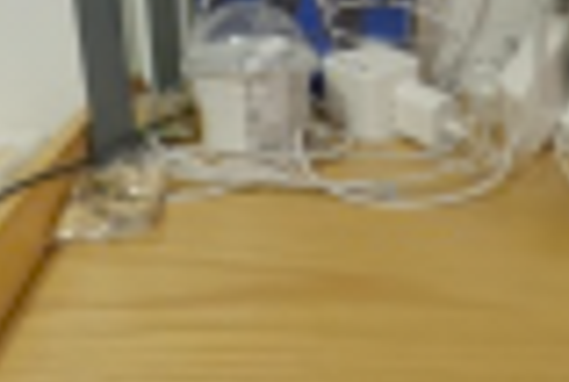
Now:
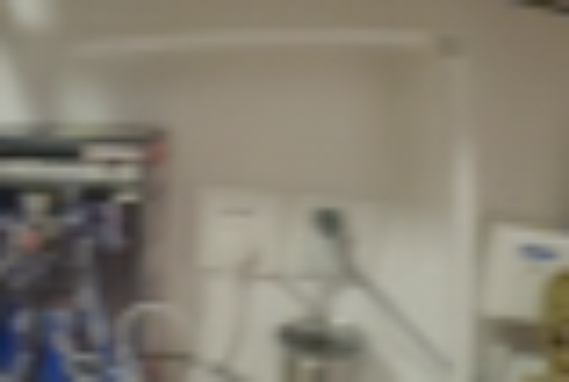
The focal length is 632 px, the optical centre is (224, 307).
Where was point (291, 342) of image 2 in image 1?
out of view
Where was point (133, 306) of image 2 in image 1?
out of view
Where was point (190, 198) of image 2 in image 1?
out of view
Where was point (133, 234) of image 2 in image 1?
out of view
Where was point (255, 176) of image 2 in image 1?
out of view
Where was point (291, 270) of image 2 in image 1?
out of view
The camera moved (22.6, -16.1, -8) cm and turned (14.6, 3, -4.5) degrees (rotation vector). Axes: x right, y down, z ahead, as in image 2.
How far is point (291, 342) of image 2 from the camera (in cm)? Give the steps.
Match in image 1: out of view, so can't triangulate
Estimated depth ~ 58.3 cm
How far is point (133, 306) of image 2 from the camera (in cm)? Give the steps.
Match in image 1: out of view, so can't triangulate
Estimated depth ~ 58.4 cm
